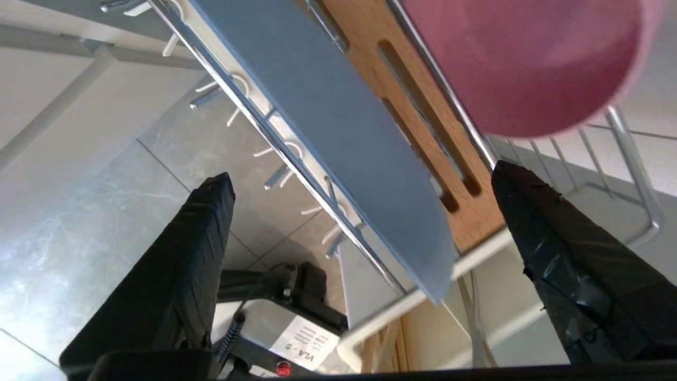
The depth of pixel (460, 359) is 25.0 cm.
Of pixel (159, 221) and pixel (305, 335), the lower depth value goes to pixel (305, 335).
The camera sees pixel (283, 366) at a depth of 65.0 cm.
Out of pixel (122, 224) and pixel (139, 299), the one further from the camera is pixel (122, 224).
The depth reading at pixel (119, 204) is 80.5 cm.
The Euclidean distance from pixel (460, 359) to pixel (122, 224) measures 83.8 cm.
